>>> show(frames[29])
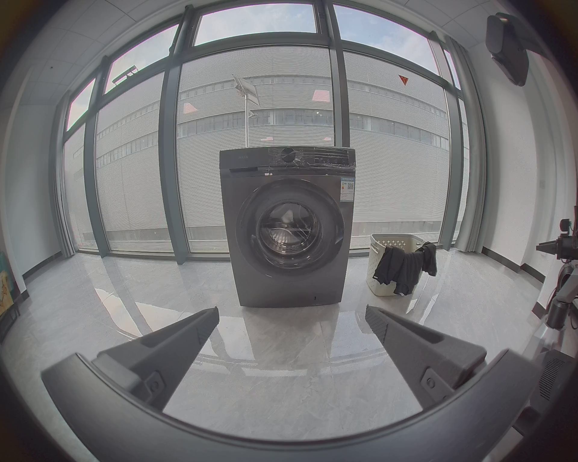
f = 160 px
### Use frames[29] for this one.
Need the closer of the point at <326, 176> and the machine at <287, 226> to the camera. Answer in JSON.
{"answer": "point at <326, 176>"}

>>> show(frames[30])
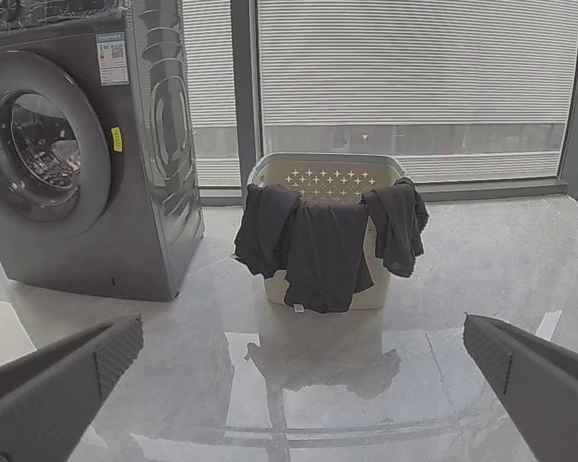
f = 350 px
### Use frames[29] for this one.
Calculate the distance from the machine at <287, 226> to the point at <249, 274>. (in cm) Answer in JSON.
{"answer_cm": 30.4}

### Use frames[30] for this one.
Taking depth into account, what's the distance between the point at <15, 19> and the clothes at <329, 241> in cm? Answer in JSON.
{"answer_cm": 85.2}

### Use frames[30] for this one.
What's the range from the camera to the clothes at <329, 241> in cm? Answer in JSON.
{"answer_cm": 76.0}

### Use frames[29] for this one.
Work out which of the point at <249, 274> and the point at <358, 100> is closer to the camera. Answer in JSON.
{"answer": "point at <249, 274>"}

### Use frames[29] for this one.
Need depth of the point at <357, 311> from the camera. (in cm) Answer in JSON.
{"answer_cm": 77.8}

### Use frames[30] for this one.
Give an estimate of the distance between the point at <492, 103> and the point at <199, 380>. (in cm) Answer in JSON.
{"answer_cm": 142.9}

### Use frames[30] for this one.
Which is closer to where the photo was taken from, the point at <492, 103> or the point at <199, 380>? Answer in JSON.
{"answer": "point at <199, 380>"}

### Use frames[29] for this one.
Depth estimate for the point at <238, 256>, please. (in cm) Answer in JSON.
{"answer_cm": 72.1}

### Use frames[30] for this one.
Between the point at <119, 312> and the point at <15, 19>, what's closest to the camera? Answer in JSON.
{"answer": "point at <15, 19>"}

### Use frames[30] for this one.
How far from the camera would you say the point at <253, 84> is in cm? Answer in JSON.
{"answer_cm": 112.4}

